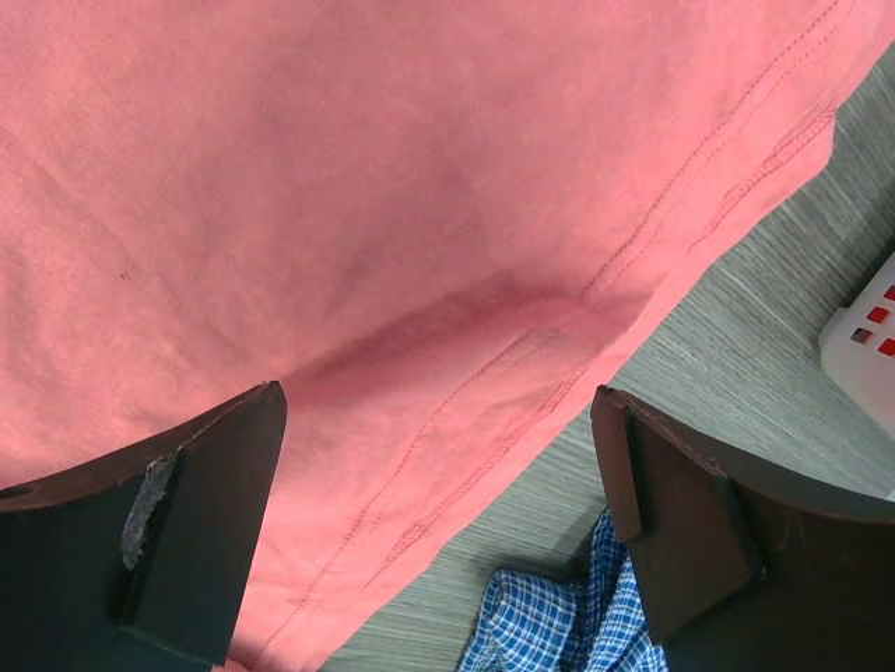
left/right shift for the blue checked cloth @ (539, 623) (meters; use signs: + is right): 0.041
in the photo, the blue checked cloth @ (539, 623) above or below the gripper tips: below
